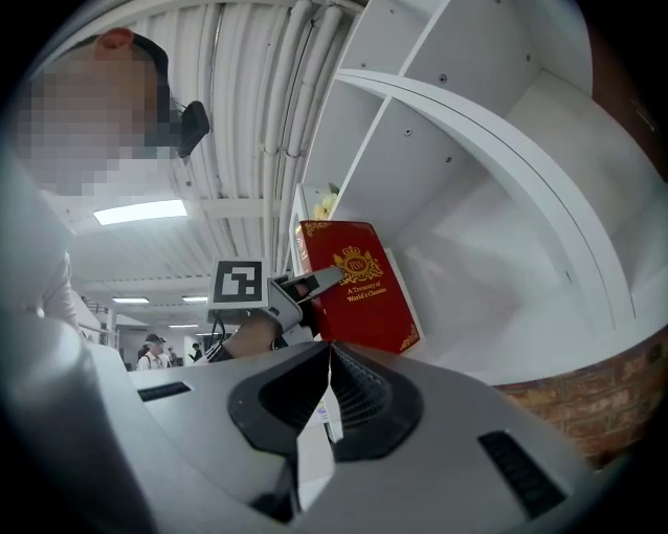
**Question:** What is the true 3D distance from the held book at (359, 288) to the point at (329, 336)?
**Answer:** Roughly 9 centimetres.

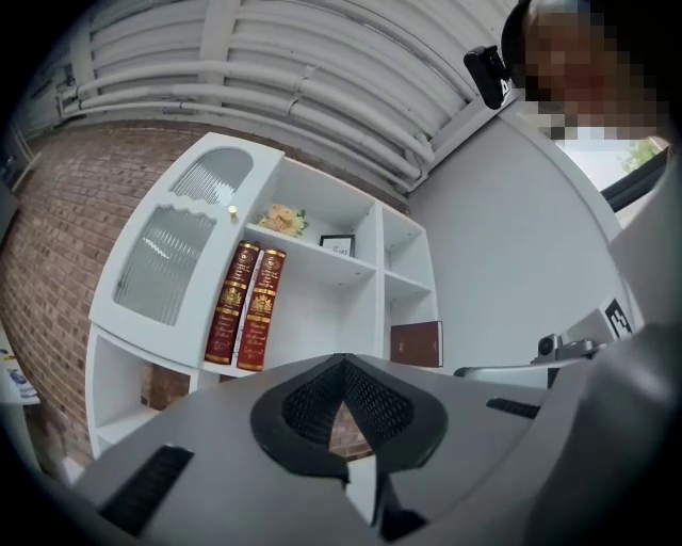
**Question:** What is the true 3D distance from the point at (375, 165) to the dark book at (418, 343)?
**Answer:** Roughly 117 centimetres.

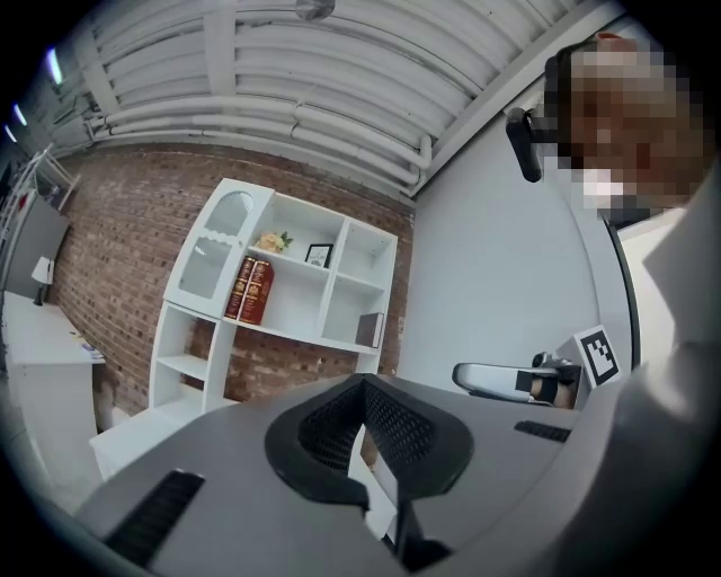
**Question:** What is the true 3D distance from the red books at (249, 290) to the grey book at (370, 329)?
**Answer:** Roughly 57 centimetres.

